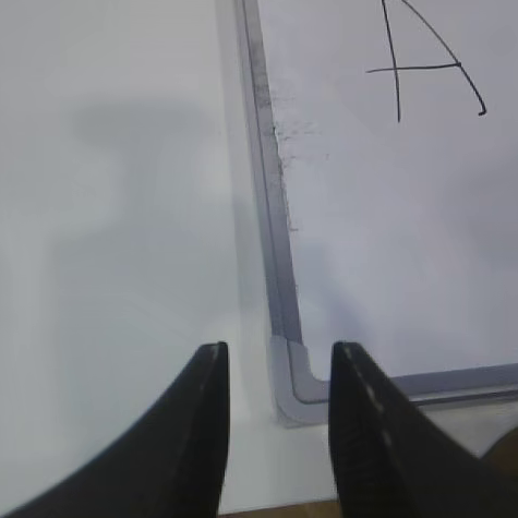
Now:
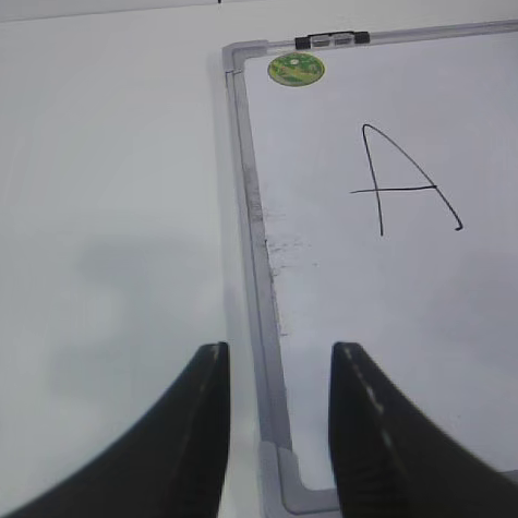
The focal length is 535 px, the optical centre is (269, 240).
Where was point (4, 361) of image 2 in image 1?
[11, 256]
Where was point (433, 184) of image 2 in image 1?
[457, 62]
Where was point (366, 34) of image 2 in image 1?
out of view
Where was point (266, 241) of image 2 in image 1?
[275, 129]
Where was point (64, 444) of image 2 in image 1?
[80, 337]
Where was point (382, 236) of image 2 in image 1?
[398, 122]
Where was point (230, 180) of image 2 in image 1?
[234, 58]
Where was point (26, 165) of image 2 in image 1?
[9, 40]
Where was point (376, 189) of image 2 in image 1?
[395, 67]
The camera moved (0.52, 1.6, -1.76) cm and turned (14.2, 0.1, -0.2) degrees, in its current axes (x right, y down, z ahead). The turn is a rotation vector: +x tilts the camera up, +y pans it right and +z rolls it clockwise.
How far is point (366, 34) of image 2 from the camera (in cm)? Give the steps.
In image 1: out of view, so can't triangulate
Depth ≈ 58.4 cm
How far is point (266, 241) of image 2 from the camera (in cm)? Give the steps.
In image 1: (275, 129)
Lens distortion: small
Without the rotation = (275, 129) rotated by (-14.2, -0.1, 0.2) degrees = (274, 263)
Parallax in y = 263 - 241 = 22 px
Pixels from centre = 263 - 240 = 23 px
Depth = (focal length × move down - pixels from centre × move ahead) / parallax = (535 × 1.6 - 23 × (-1.76)) / 22 = (856 - (-40.48)) / 22 = 896.48 / 22 = 40.7 cm
